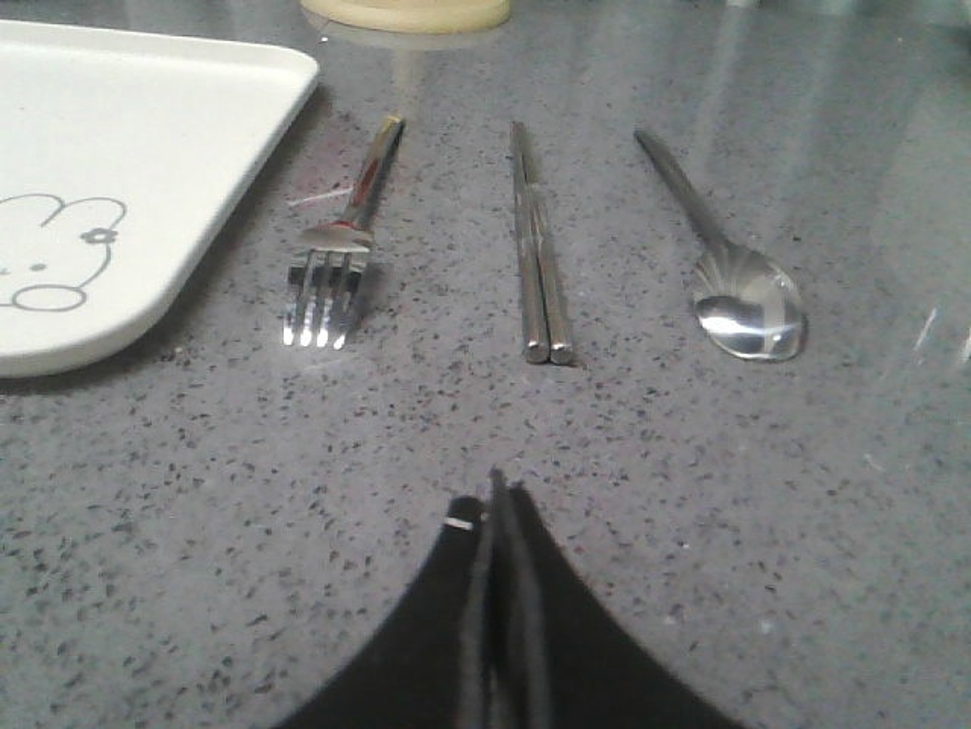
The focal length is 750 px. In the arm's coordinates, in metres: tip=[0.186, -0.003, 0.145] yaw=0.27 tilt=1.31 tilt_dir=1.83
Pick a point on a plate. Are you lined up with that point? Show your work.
Plate: at (137, 135)
Going straight down, the gripper lands at: (494, 690)
Offset right in the image ~ -0.149 m
Offset up in the image ~ 0.236 m
Image right, in the arm's axes = (cos(yaw), sin(yaw)) = (cos(0.27), sin(0.27)) = (0.964, 0.267)
Image up, in the arm's axes = (-sin(yaw), cos(yaw)) = (-0.267, 0.964)
Move = offset right * image right + offset up * image up = -0.149 * (0.964, 0.267) + 0.236 * (-0.267, 0.964) = (-0.207, 0.188) m
Goal = tip + move = (0.186, -0.003) + (-0.207, 0.188) = (-0.021, 0.185) m
Length of the move = sqrt((-0.207)**2 + 0.188**2) = 0.280 m
Lined up (within 0.02 m)? 0.280 >= 0.02, so no
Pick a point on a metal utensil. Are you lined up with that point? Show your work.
Metal utensil: at (750, 312)
Going straight down, the gripper lands at: (494, 690)
Offset right in the image ~ 0.085 m
Offset up in the image ~ 0.131 m
Image right, in the arm's axes = (cos(yaw), sin(yaw)) = (cos(0.27), sin(0.27)) = (0.964, 0.267)
Image up, in the arm's axes = (-sin(yaw), cos(yaw)) = (-0.267, 0.964)
Move = offset right * image right + offset up * image up = 0.085 * (0.964, 0.267) + 0.131 * (-0.267, 0.964) = (0.047, 0.149) m
Goal = tip + move = (0.186, -0.003) + (0.047, 0.149) = (0.233, 0.146) m
Length of the move = sqrt(0.047**2 + 0.149**2) = 0.156 m
Lined up (within 0.02 m)? 0.156 >= 0.02, so no
